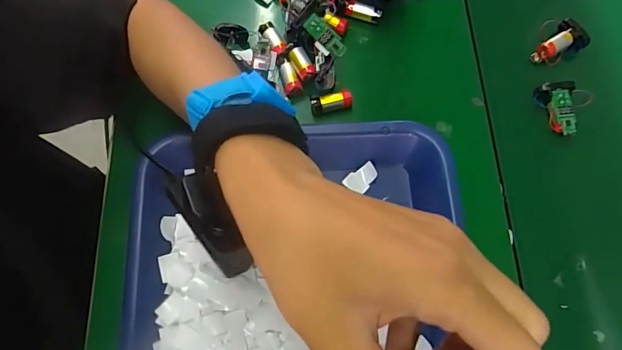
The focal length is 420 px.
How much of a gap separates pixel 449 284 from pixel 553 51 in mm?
348

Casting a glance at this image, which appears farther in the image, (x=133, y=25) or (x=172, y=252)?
(x=172, y=252)

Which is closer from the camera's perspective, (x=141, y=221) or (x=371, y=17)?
(x=141, y=221)

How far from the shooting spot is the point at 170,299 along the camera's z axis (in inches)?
12.33

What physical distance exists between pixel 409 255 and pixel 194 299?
21.7 cm

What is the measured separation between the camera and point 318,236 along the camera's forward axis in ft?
0.540

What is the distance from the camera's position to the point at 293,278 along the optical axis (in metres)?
0.164

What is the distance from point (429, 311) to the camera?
0.473ft

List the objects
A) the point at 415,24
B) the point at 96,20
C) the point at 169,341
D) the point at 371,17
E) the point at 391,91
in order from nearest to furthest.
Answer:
the point at 96,20 → the point at 169,341 → the point at 371,17 → the point at 415,24 → the point at 391,91

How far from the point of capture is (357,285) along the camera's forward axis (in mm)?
154

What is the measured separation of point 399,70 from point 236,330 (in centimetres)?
33.7

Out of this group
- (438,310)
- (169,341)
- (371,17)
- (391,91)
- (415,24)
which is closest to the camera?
(438,310)

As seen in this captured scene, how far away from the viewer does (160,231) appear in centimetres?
32.5

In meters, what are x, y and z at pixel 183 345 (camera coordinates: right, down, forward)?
(-0.092, 0.124, 0.304)

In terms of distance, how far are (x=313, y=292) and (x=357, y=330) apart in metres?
0.023

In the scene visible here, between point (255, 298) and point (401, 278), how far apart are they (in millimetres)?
197

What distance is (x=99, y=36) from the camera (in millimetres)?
272

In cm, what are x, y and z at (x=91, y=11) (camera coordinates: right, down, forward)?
(-14.2, -10.6, 27.1)

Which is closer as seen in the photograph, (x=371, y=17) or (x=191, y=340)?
(x=191, y=340)

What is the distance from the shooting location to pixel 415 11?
444 mm

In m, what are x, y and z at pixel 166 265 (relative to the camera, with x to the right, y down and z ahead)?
(-0.109, 0.069, 0.318)

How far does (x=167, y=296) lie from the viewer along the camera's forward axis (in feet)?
1.037

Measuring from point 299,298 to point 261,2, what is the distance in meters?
0.344
